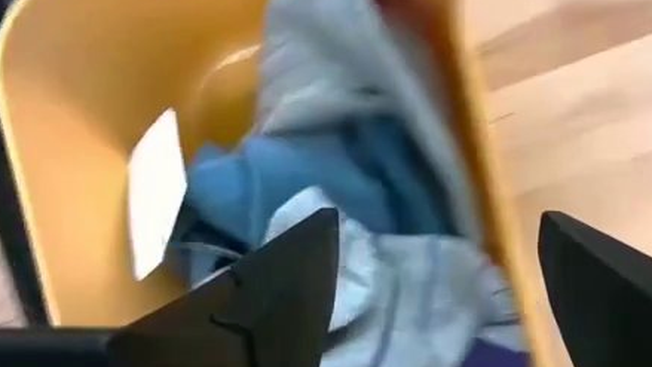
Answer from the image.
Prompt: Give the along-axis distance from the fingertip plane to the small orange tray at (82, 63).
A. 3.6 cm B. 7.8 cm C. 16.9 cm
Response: B

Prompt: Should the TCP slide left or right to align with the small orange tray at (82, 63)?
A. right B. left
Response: B

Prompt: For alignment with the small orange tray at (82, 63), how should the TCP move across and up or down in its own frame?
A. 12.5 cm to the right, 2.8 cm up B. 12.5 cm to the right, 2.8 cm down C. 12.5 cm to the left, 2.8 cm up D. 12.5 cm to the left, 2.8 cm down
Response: C

